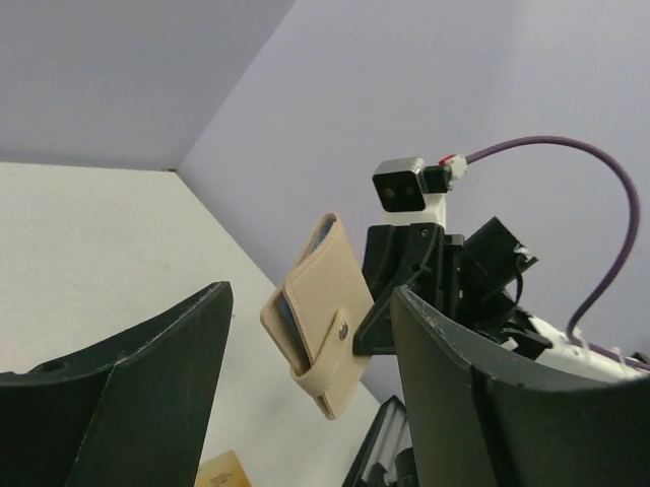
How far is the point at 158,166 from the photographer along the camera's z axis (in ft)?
3.012

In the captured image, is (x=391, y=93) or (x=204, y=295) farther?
(x=391, y=93)

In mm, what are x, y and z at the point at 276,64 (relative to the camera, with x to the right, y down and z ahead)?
(-99, -393, 851)

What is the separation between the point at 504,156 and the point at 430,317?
2.417 ft

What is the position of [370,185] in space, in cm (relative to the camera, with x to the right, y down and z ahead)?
(9.7, -12.9, 81.8)

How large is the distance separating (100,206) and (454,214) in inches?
25.56

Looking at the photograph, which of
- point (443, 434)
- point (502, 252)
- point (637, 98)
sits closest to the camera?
point (443, 434)

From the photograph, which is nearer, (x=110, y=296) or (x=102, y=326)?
(x=102, y=326)

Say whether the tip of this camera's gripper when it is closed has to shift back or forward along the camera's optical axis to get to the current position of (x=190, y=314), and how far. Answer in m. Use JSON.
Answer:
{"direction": "back", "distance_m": 0.040}

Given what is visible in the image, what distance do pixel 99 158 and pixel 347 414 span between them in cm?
67.4

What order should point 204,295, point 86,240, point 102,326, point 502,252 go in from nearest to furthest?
point 204,295 → point 502,252 → point 102,326 → point 86,240

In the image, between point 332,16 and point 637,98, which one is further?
point 332,16

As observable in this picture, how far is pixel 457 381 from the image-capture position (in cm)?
7.5

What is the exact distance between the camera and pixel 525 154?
0.737 m

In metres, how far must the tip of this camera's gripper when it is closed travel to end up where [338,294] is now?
0.080

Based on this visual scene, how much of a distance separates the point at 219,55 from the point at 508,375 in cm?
84.6

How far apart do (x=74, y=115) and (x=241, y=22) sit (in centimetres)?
34.3

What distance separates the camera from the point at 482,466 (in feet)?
0.216

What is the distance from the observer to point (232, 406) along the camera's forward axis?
1.843 feet

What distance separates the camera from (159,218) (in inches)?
30.05

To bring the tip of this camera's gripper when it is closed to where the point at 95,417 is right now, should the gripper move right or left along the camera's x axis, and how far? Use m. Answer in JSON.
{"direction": "left", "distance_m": 0.032}

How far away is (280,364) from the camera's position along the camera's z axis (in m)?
0.700

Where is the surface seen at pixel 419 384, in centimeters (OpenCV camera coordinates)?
(2.5, 3.5, 10.4)

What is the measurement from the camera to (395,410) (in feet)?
2.739

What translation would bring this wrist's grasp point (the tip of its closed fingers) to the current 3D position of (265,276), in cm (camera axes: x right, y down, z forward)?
(-12.1, 4.5, 73.0)

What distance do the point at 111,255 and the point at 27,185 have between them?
15.9 cm

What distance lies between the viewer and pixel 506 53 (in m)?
0.709
